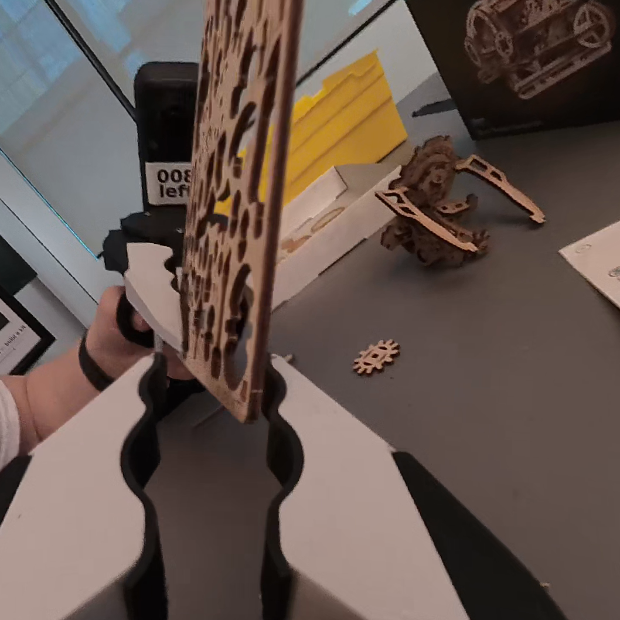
how far away is the spot at pixel (426, 407) from the camera in this shot
Options: 116 mm | 26 mm | 55 mm | 245 mm
245 mm
how far away is the spot at pixel (489, 262) from the camera in this shot
Options: 166 mm | 86 mm | 322 mm | 626 mm
322 mm
how far away is the spot at pixel (273, 592) from the camera in this shot
Options: 69 mm | 37 mm | 20 mm
69 mm
how far away is the spot at pixel (494, 20) from the camera in this shot
Options: 402 mm | 677 mm | 239 mm
402 mm
how far away is the spot at pixel (463, 538) from the camera in this shot
Options: 76 mm | 123 mm | 200 mm
76 mm
